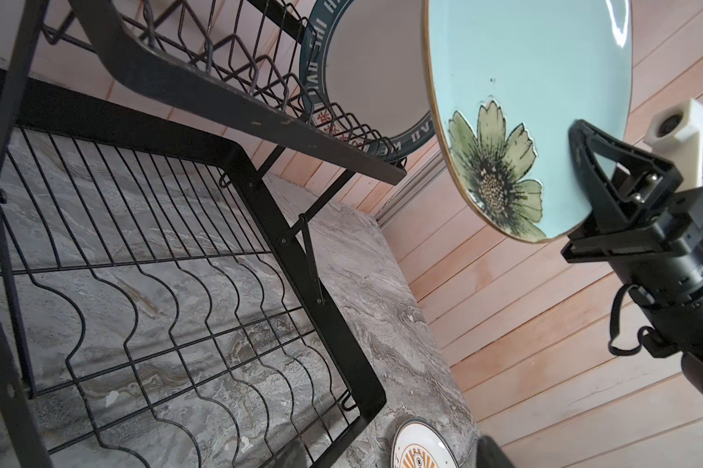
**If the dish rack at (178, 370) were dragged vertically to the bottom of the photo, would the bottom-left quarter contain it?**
yes

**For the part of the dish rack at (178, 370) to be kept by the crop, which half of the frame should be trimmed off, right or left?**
right

